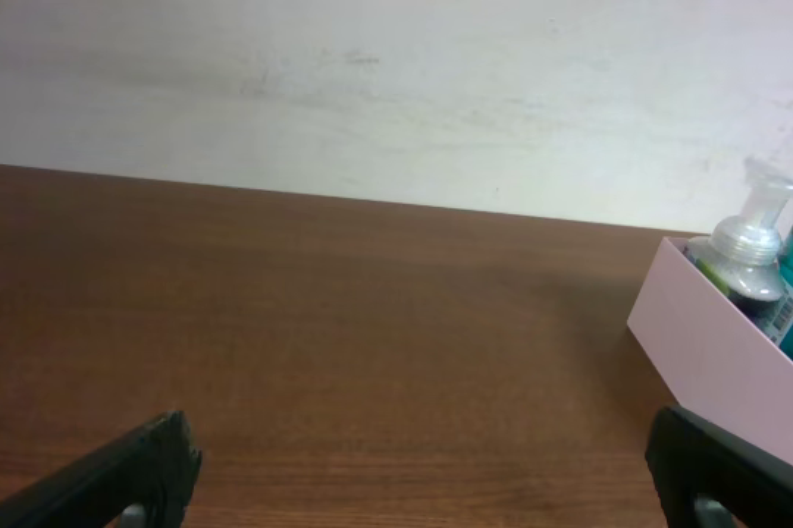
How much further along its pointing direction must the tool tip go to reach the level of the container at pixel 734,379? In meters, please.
Around 0.176 meters forward.
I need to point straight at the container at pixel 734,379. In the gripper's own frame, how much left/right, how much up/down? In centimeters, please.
The sideways and vertical offset from the gripper's axis to the container at pixel 734,379 is 20.3 centimeters right and 13.2 centimeters down.
